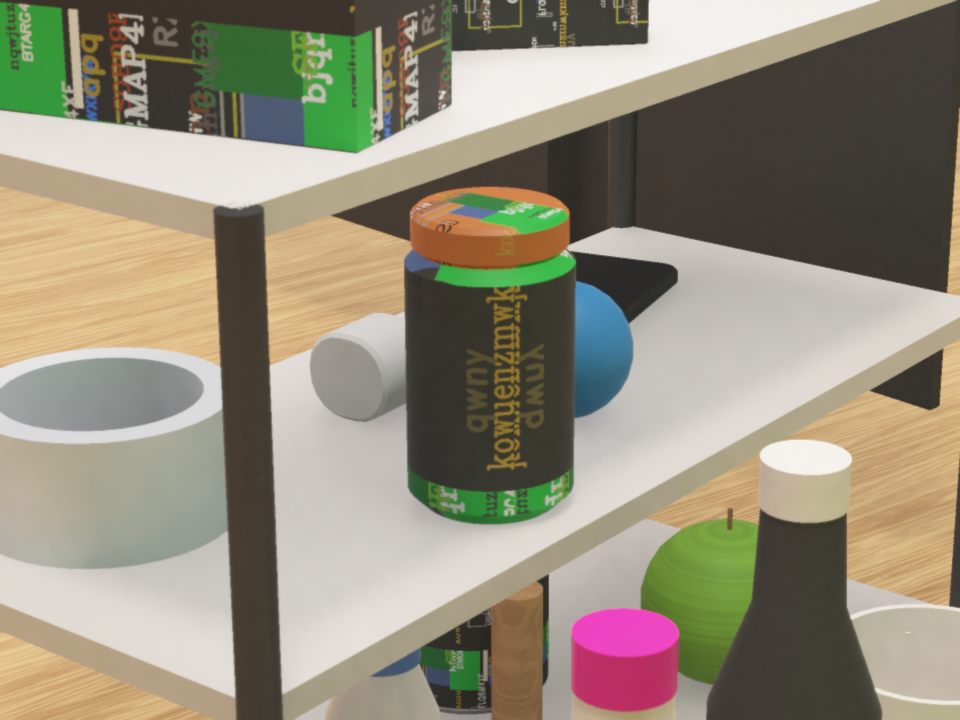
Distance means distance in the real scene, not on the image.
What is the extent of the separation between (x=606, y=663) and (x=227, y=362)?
144mm

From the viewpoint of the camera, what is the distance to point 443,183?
57.38 inches

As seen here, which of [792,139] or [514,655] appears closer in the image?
[514,655]

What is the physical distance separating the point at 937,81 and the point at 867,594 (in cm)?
25.8

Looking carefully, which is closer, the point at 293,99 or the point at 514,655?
the point at 293,99

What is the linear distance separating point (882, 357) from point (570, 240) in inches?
14.55

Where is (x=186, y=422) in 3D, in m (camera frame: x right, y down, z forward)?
(-0.104, 0.022, 0.833)

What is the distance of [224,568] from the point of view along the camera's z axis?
831 mm

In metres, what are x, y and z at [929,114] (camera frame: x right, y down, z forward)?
(0.224, -0.122, 1.169)

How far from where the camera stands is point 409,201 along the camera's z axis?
148.6 cm

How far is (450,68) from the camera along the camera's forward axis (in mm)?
788

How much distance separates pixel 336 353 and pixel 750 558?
226 mm

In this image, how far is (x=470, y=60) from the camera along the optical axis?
0.859 meters

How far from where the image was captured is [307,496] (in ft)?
2.923

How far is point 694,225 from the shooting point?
130.7 centimetres

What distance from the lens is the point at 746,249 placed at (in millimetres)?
1282
